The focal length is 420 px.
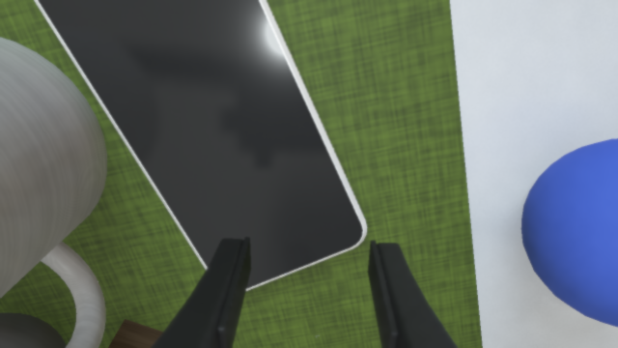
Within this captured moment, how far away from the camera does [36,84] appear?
0.140 metres

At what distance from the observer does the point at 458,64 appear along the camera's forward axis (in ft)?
0.525

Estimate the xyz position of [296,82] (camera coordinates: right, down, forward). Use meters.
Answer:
(-0.004, -0.033, 0.152)

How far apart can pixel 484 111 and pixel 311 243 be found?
0.088m

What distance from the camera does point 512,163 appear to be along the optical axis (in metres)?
0.175

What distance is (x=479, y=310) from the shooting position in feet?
0.660

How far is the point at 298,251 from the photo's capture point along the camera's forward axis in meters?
0.177

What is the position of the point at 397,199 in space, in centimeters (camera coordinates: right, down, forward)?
(3.8, 1.1, 17.8)

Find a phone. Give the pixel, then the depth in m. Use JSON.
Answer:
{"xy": [216, 125], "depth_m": 0.157}

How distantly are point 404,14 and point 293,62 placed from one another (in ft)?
0.145

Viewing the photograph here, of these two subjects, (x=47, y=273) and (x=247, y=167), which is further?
(x=47, y=273)

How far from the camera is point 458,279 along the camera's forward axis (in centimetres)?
19.3

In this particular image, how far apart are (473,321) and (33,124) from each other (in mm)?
200

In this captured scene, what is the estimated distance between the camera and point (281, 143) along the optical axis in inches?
6.30

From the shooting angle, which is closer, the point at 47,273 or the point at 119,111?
the point at 119,111

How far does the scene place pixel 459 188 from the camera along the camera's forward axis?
0.580 ft

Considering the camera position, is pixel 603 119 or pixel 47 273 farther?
pixel 47 273

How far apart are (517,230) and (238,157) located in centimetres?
12.7
